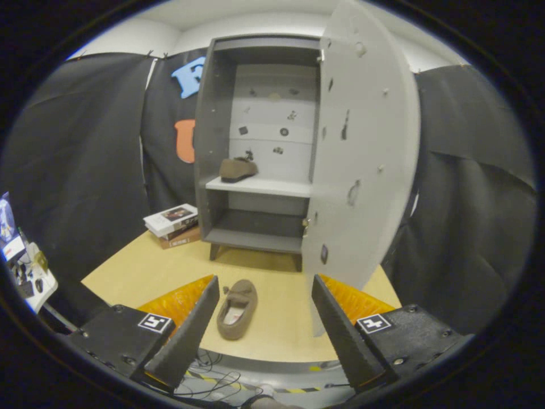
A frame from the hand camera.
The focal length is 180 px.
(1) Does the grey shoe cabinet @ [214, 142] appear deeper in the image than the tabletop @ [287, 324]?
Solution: yes
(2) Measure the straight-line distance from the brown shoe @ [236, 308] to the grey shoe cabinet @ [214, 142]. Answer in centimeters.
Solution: Estimated: 61 centimeters.
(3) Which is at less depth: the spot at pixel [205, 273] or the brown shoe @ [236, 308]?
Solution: The brown shoe @ [236, 308], it seems.
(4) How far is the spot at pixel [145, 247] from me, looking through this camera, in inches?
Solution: 27 inches from the camera.
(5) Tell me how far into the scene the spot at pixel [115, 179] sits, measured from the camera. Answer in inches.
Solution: Close to 31 inches.
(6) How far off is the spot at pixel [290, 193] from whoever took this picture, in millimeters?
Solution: 558 millimeters.
